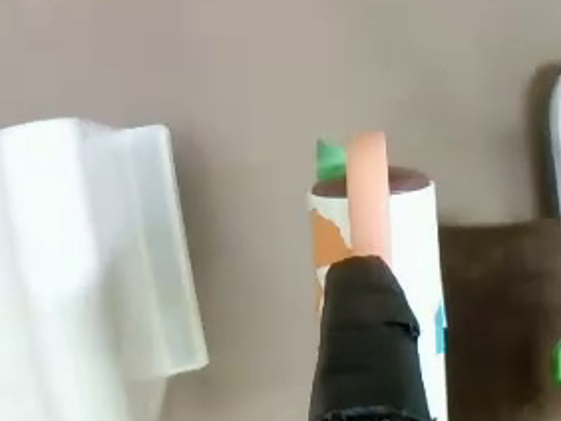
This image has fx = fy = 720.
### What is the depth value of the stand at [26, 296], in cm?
The z-distance from the camera to the stand at [26, 296] is 19.5 centimeters.

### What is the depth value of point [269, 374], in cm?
The z-distance from the camera to point [269, 374] is 34.8 centimeters.

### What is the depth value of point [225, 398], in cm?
The z-distance from the camera to point [225, 398] is 33.2 centimeters.

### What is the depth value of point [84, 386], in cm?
The z-distance from the camera to point [84, 386] is 19.6 centimeters.

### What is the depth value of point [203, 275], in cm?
The z-distance from the camera to point [203, 275] is 32.9 centimeters.

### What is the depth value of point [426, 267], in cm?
The z-distance from the camera to point [426, 267] is 22.5 centimeters.

